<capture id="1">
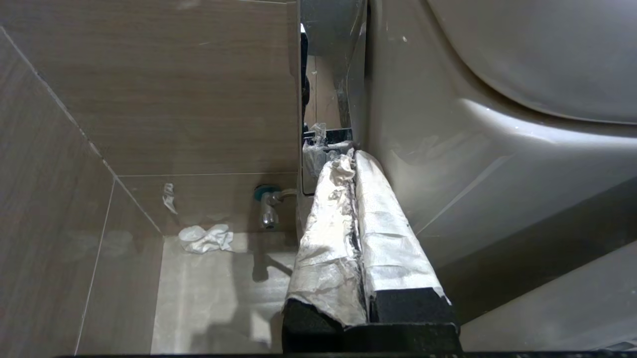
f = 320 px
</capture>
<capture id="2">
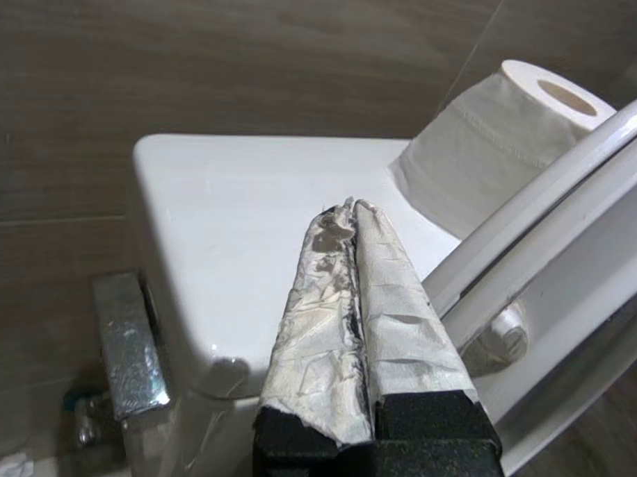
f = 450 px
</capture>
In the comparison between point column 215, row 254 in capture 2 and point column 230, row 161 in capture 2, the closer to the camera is point column 215, row 254 in capture 2.
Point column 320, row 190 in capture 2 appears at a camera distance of 30.2 cm.
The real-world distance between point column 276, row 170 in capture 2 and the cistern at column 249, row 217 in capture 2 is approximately 5.4 cm.
